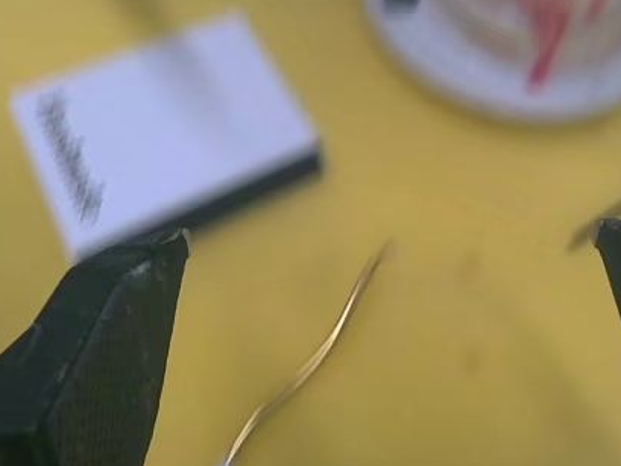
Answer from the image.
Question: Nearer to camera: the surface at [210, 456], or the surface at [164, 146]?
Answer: The surface at [210, 456], by the look of it.

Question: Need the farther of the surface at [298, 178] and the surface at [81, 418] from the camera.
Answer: The surface at [298, 178] is further away.

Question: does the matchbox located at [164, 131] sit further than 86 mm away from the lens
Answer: Yes

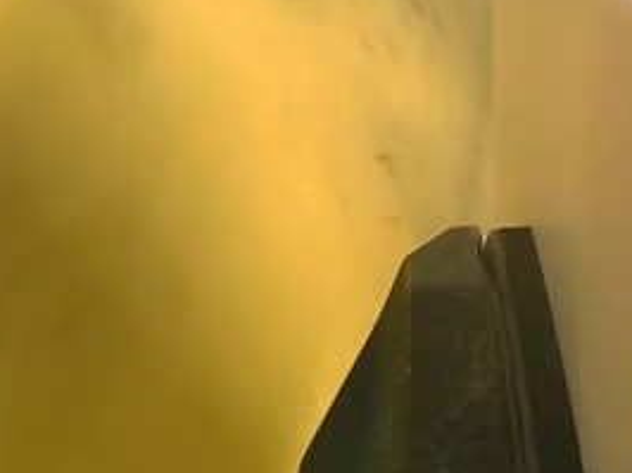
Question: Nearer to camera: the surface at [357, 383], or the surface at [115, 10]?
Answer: The surface at [357, 383], by the look of it.

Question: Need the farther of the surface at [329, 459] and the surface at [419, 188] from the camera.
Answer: The surface at [419, 188] is further away.

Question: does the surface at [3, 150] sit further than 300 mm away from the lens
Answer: No

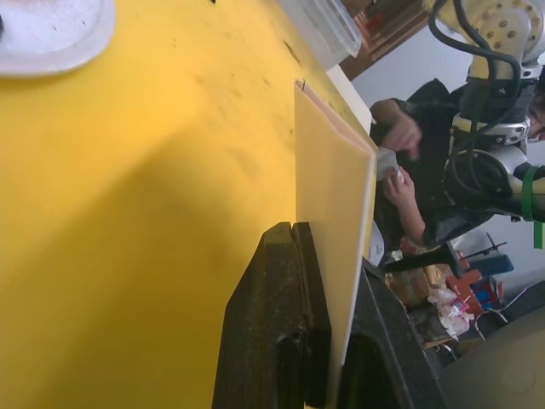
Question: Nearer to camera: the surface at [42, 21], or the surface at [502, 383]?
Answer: The surface at [42, 21], by the look of it.

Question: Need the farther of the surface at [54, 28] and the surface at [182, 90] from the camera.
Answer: The surface at [182, 90] is further away.

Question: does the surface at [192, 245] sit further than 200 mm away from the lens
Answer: No

